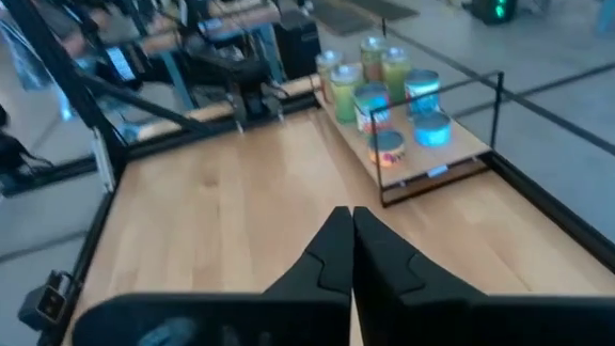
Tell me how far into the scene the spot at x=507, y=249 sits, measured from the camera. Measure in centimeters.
46 cm
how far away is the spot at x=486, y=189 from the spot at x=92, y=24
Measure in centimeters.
228 cm
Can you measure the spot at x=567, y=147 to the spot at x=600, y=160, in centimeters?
16 cm
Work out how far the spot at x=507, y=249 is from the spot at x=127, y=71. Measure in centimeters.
222 cm
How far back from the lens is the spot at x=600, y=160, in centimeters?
161 cm
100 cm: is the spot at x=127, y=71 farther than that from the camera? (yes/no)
yes
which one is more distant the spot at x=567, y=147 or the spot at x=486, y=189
the spot at x=567, y=147
